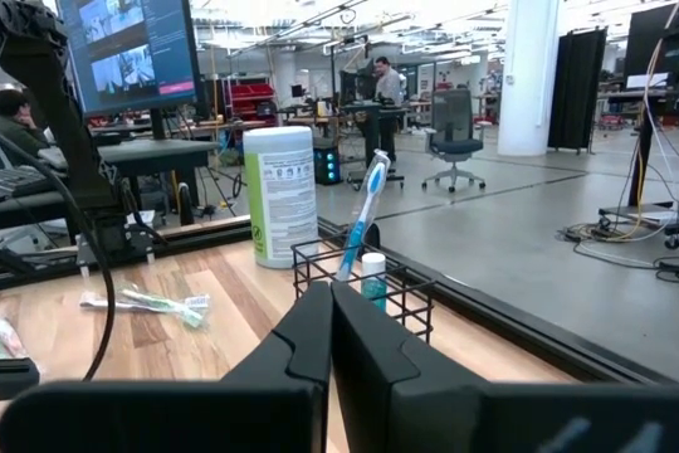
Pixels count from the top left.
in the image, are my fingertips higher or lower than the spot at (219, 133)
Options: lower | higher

lower

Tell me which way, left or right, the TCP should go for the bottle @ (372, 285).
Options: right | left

right

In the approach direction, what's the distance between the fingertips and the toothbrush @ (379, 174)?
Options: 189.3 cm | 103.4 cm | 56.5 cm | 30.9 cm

30.9 cm

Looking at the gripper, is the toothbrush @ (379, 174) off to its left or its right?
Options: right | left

right

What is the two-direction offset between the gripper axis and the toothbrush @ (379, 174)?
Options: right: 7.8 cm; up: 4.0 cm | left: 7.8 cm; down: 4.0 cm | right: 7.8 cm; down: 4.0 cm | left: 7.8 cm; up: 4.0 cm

right: 7.8 cm; down: 4.0 cm

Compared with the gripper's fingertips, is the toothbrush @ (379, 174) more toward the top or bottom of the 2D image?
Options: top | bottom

top

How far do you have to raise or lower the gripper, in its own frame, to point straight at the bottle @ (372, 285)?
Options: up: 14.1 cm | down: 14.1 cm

down: 14.1 cm

